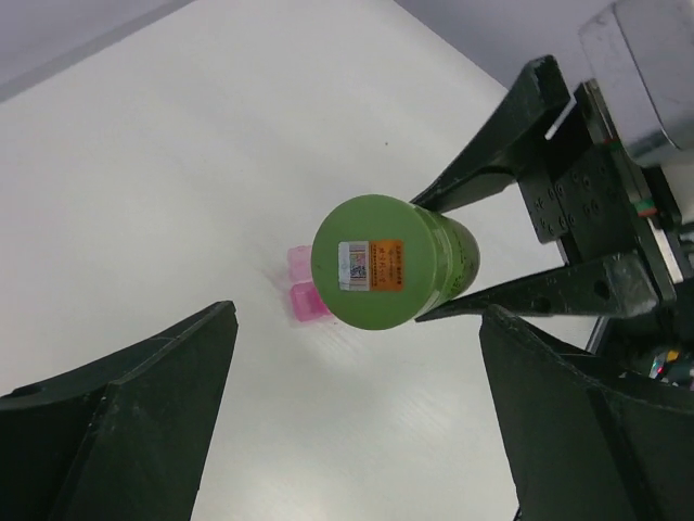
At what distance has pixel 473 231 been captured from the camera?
561 millimetres

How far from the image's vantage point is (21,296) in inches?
15.32

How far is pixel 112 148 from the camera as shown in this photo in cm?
47.1

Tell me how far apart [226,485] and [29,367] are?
203 millimetres

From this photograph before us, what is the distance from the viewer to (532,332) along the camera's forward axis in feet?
0.367

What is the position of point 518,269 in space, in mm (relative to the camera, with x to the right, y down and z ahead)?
(220, 11, 559)

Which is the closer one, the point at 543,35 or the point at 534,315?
the point at 534,315

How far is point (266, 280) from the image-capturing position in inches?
18.11

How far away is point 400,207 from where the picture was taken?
5.68 inches

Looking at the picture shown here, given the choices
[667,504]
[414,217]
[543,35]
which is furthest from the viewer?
[543,35]

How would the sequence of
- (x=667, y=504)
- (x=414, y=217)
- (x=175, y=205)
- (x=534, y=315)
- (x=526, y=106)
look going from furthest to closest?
(x=175, y=205) > (x=534, y=315) > (x=526, y=106) > (x=414, y=217) > (x=667, y=504)

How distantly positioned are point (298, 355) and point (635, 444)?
393 mm

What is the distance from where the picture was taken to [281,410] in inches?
16.26

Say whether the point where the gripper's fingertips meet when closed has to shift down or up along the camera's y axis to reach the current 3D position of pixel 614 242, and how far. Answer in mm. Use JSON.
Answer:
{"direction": "up", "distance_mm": 26}

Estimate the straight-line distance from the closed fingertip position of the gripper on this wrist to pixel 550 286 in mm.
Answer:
85

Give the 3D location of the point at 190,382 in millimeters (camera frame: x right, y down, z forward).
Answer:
(-43, 32, 111)

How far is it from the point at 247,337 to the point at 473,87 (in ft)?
1.724

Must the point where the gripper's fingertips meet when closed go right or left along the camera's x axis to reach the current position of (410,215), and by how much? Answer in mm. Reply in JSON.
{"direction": "right", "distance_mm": 19}

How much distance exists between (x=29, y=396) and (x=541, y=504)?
10.8 centimetres

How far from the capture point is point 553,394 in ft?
0.302

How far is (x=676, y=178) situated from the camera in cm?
14.1

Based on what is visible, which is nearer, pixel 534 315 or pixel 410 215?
pixel 410 215

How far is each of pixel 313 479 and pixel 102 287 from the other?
276mm

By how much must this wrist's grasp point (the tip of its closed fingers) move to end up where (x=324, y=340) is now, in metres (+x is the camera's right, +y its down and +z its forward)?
(-0.031, 0.065, 0.303)

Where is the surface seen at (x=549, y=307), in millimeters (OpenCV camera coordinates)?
(83, 20, 177)

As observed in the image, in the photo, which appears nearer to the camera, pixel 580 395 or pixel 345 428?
pixel 580 395

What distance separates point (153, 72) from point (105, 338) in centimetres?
33.5
